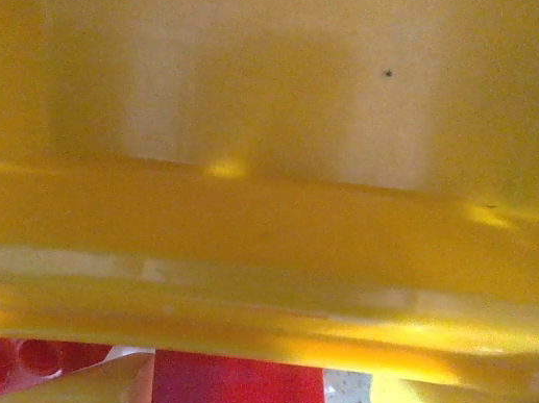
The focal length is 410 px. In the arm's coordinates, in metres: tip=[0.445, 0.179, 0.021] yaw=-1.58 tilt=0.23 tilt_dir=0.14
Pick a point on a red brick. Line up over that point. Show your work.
Red brick: at (237, 397)
Going straight down, the gripper lands at: (264, 373)
Offset right in the image ≈ -0.005 m
Offset up in the image ≈ 0.001 m
Image right, in the arm's axes = (cos(yaw), sin(yaw)) = (cos(-1.58), sin(-1.58)) = (-0.009, -1.000)
Image up, in the arm's axes = (-sin(yaw), cos(yaw)) = (1.000, -0.009)
Move = offset right × image right + offset up × image up = -0.005 × (-0.009, -1.000) + 0.001 × (1.000, -0.009) = (0.001, 0.005) m
New position = tip + move = (0.445, 0.179) + (0.001, 0.005) = (0.446, 0.184) m
Length of the move = √(0.001² + 0.005²) = 0.005 m
Already lined up (within 0.02 m)? 0.005 < 0.02, so yes
